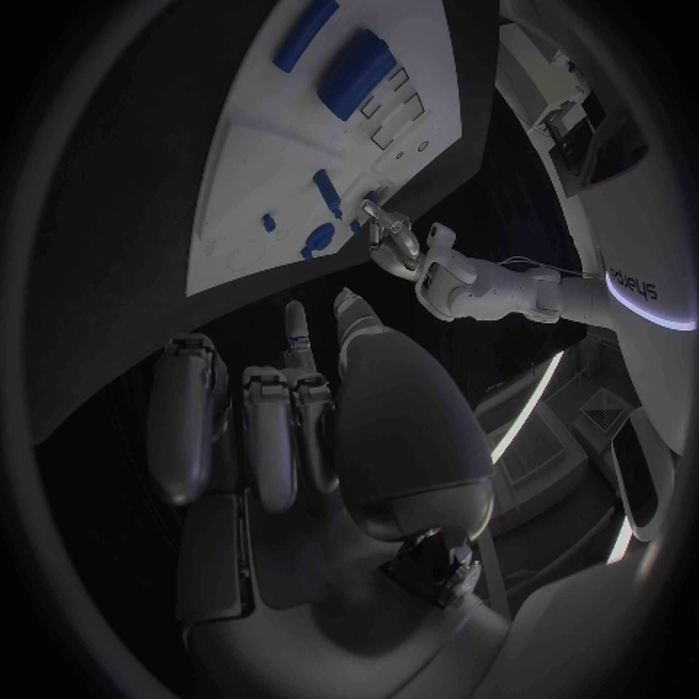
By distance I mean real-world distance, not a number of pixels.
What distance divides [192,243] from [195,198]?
38 millimetres

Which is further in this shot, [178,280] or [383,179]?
[383,179]

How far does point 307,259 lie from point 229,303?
165 millimetres

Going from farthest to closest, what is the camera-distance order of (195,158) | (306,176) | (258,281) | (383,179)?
1. (258,281)
2. (383,179)
3. (306,176)
4. (195,158)

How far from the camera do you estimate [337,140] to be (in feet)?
0.48

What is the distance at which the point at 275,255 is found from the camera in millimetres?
296

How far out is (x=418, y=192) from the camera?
0.41 metres

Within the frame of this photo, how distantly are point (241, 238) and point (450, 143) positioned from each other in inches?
13.73

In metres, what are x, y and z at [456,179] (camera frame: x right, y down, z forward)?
(0.329, -0.390, 0.438)

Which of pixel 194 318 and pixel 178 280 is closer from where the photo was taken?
pixel 178 280

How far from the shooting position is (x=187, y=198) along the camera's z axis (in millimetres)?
122

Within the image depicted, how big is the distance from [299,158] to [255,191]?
44 mm

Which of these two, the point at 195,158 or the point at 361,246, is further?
the point at 361,246

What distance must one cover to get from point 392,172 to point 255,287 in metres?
0.30

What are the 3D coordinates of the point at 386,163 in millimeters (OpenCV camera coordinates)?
(58, -196, 217)

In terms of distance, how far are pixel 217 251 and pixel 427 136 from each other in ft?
0.95

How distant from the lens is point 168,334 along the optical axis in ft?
0.80

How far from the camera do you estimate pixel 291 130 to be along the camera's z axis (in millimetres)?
108

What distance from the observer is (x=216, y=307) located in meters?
0.31

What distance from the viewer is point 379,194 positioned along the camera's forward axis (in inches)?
11.67

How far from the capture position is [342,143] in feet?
0.51

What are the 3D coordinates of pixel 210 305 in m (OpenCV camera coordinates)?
(-0.226, -0.058, 0.288)

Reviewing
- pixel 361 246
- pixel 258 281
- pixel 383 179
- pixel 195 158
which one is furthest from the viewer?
pixel 361 246
